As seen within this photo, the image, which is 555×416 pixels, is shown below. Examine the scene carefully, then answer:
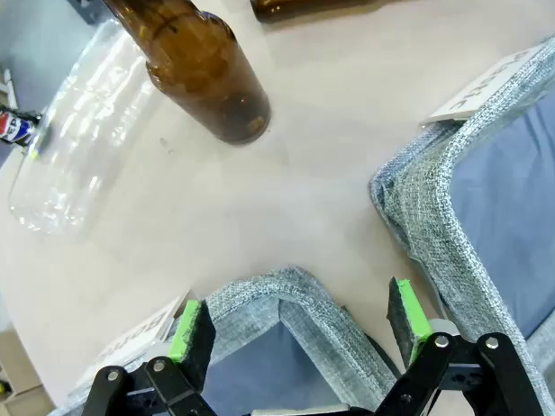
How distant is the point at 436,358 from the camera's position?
80 millimetres

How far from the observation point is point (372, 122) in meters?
0.249

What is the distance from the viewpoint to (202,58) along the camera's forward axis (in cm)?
15.3

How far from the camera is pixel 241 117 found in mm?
223

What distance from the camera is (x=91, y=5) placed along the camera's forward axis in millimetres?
1414

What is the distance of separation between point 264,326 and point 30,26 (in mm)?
2623

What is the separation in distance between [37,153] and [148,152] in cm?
17.3

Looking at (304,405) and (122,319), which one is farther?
(122,319)

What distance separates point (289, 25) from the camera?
27.2 cm

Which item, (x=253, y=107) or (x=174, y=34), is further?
(x=253, y=107)

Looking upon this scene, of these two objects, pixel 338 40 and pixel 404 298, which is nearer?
pixel 404 298

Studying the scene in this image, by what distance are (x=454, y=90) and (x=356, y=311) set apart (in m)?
0.202

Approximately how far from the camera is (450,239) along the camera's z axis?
126 mm

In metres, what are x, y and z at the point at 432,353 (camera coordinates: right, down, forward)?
(0.046, 0.043, 0.083)

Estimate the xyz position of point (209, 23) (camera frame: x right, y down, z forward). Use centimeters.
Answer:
(-3.5, -9.5, 14.8)

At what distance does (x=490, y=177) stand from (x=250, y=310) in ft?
0.712

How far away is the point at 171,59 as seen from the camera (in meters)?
0.147
